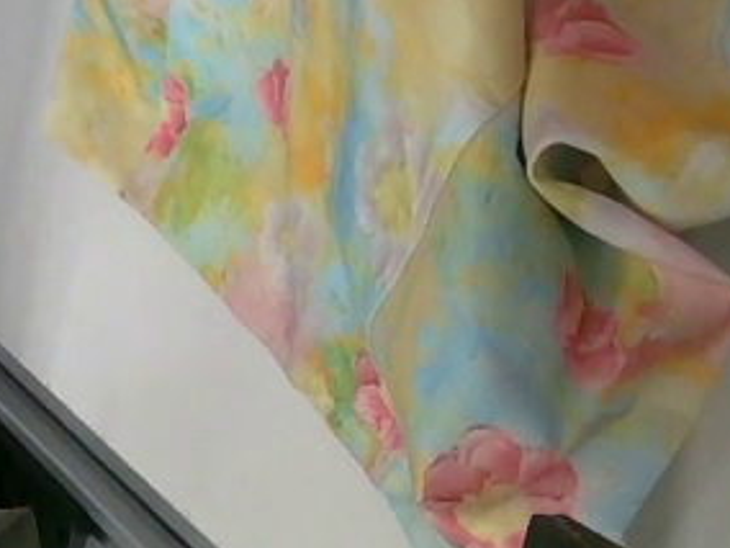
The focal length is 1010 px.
What is the distance between the camera and the skirt @ [399, 55]? Answer: 0.272 meters
What's the camera-distance offset of the surface at [320, 50] beyond the surface at [425, 330]? Answer: 0.075 meters
Which sits further from the lens, the surface at [345, 194] or the surface at [142, 544]? Answer: The surface at [142, 544]
Where along the depth axis is the surface at [73, 93], counting from the camera? Answer: 0.475 meters
nearer the camera? the surface at [127, 515] or the surface at [515, 101] Answer: The surface at [515, 101]
